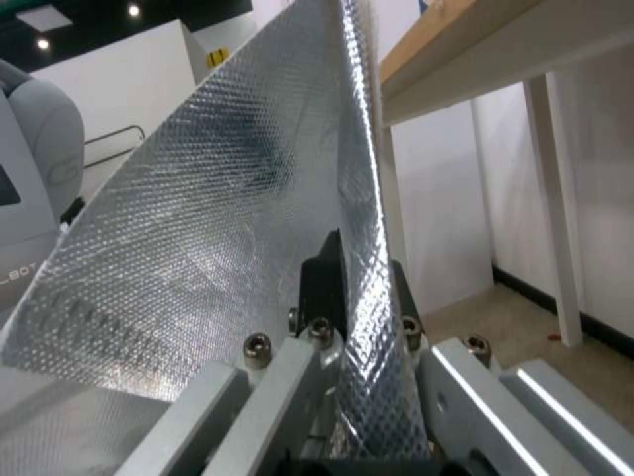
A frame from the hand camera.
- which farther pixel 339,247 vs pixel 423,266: pixel 423,266
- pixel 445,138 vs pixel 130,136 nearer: pixel 445,138
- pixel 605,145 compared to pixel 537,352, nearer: pixel 605,145
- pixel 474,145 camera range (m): 1.3
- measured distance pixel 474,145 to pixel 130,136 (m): 2.5
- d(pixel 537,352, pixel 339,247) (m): 1.2
